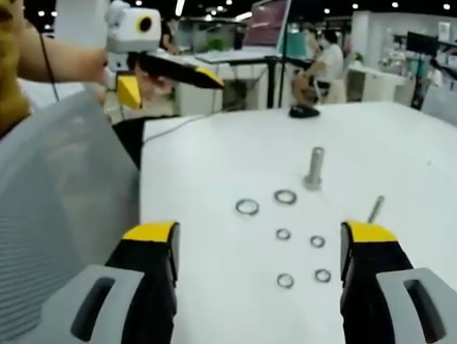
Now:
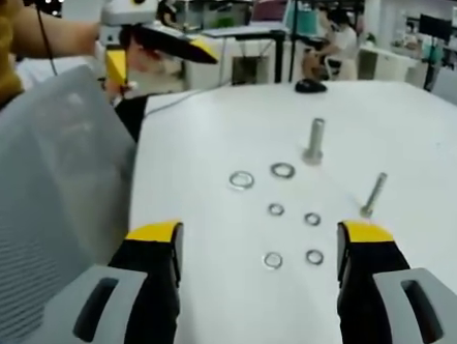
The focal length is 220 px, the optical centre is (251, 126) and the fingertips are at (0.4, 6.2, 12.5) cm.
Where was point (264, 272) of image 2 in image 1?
[273, 292]
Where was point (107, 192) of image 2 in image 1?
[114, 218]
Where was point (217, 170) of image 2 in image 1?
[223, 197]
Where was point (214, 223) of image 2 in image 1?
[224, 249]
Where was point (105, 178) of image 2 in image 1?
[112, 205]
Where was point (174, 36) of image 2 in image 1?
[179, 64]
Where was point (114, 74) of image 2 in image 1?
[129, 100]
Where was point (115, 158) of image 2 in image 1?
[119, 184]
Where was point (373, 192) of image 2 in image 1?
[372, 214]
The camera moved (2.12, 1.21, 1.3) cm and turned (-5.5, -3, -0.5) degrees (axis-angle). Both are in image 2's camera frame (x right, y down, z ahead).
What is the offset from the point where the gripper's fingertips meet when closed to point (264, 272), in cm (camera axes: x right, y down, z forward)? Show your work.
In image 1: (273, 292)
Lens distortion: too large to triangulate
Depth ≈ 16.3 cm
Right of the camera ≈ 1.2 cm
Down from the camera ≈ 12.8 cm
Offset = (right, down, depth) - fingertips = (1.2, 12.8, 16.3) - (0.4, 6.2, 12.5) = (0.8, 6.6, 3.8) cm
Between the fingers? no
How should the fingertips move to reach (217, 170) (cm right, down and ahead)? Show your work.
In image 1: (223, 197)
Lens distortion: too large to triangulate
Depth ≈ 29.5 cm
Right of the camera = (x - centre x) × depth / focal length = (217 - 251) × 29.5 / 220 = -4.6 cm
Down from the camera = (y - centre y) × depth / focal length = (170 - 126) × 29.5 / 220 = 5.9 cm
Offset = (right, down, depth) - fingertips = (-4.6, 5.9, 29.5) - (0.4, 6.2, 12.5) = (-5.0, -0.3, 17.0) cm
Between the fingers? no
